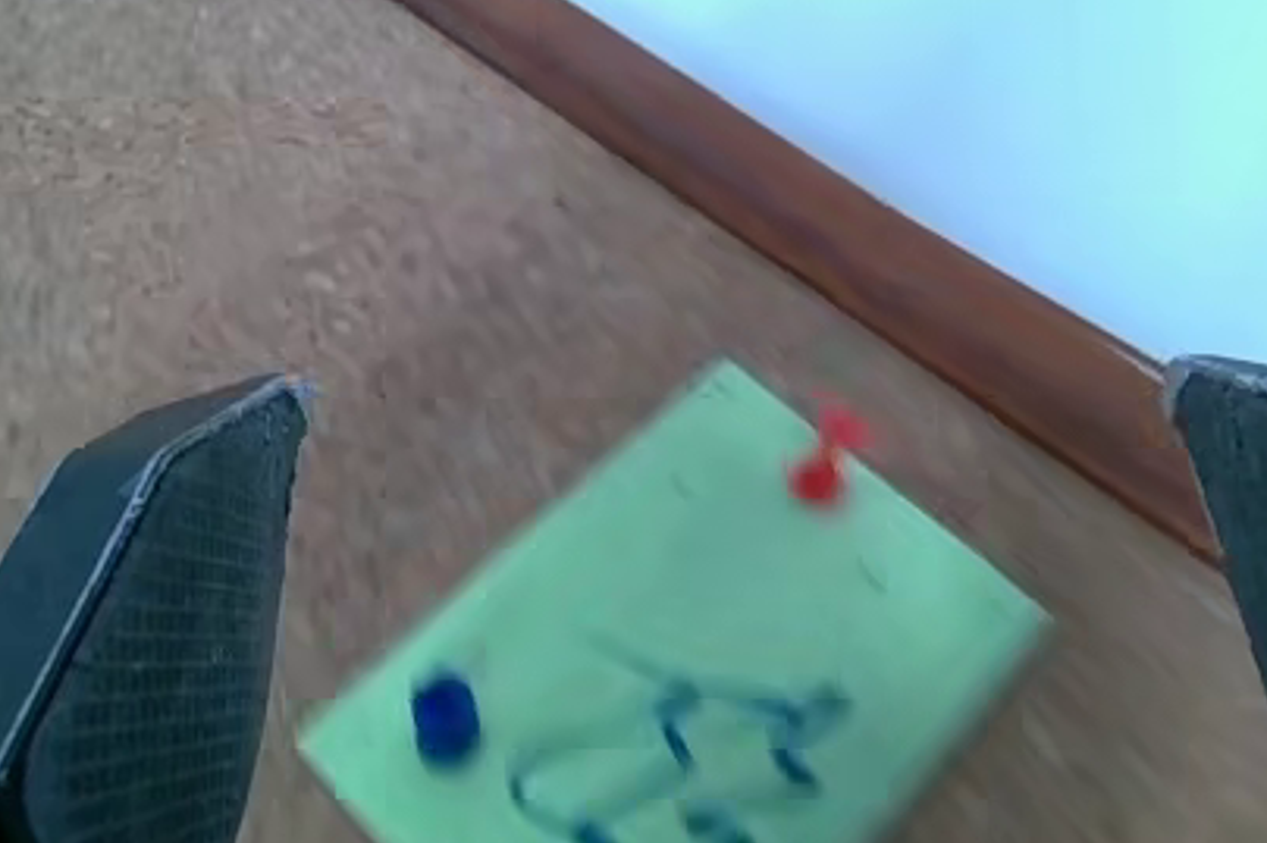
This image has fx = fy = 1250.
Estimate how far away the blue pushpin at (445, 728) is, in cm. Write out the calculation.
Real size ≈ 1.1 cm
Endpoints: (445, 672), (445, 766)
Size in the image = 766 − 672 = 94 px
Distance from the camera = focal length × real size / size in the image = 1250 × 1.1 / 94 = 14.6 cm
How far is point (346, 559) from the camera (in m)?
0.158
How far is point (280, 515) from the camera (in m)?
0.098
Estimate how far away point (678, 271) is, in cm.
18.3
